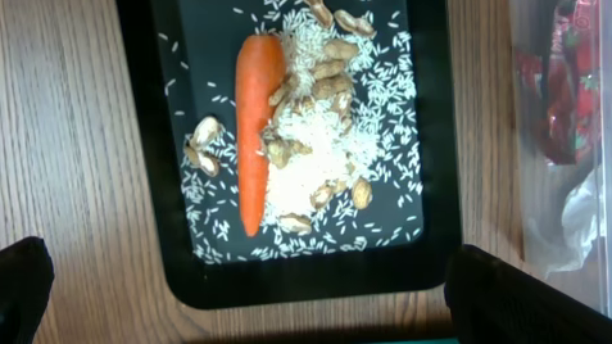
> How far back from the lens is the black tray at (404, 267)? Answer in cm. Leave out the unit.
28.9
> How far back from the lens is the carrot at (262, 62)? Answer in cm. Leave out the unit.
25.4
> The black tray at (404, 267), relative to the gripper: left side or right side?
right
> Where is the carrot left-right relative to the gripper fingers, and how far? Answer in cm. Leave out the unit. Use signs: + is right.
+0.8
> Which way in the onboard image, up or down, gets the tool pointing at the black tray at (404, 267)?
down
